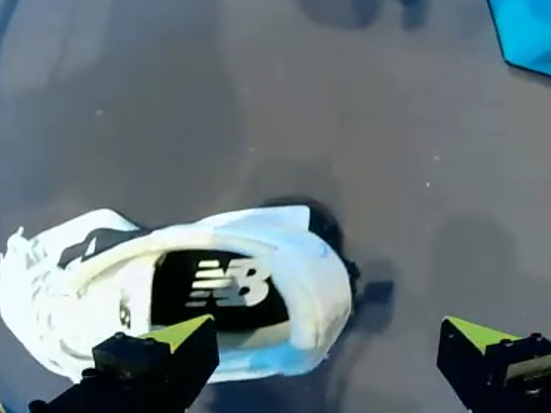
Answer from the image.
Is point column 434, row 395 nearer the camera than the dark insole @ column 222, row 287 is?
no
